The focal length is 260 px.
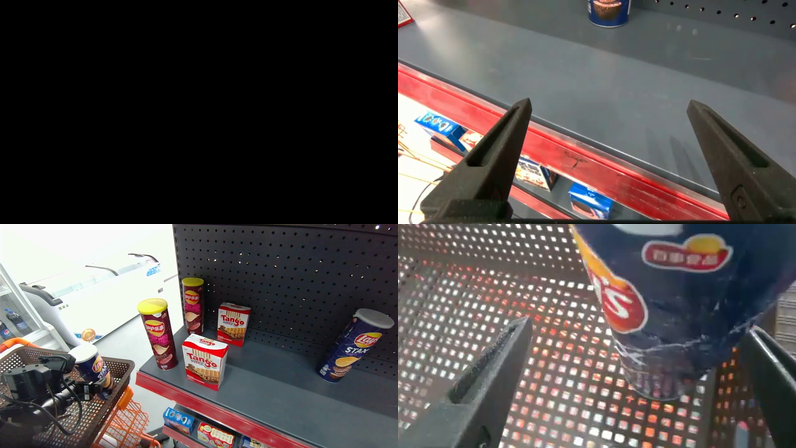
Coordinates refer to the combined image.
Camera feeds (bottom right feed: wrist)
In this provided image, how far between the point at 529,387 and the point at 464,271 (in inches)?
6.61

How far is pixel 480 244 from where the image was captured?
0.932 ft

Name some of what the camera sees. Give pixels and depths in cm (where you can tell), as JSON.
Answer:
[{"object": "perforated basket", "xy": [437, 275], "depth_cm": 31.7}, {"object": "cylindrical blue can", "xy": [700, 275]}]

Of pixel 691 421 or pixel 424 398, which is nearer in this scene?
pixel 691 421

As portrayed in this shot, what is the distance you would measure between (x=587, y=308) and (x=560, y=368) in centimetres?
6.5

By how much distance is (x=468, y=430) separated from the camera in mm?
74

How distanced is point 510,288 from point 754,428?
0.837 ft

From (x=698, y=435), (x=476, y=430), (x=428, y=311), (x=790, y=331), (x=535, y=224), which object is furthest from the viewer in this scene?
(x=428, y=311)

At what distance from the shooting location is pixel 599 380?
0.229 metres

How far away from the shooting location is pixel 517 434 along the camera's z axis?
8.96 inches

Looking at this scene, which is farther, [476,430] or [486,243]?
[486,243]

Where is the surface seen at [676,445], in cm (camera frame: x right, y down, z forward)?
(6.2, 8.5, 19.8)

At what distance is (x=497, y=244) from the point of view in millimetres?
274

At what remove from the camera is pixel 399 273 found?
33.3cm

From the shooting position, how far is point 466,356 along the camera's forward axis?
266mm

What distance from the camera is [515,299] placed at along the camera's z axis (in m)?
0.280

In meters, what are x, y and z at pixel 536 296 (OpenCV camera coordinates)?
(-0.062, -0.041, 0.277)
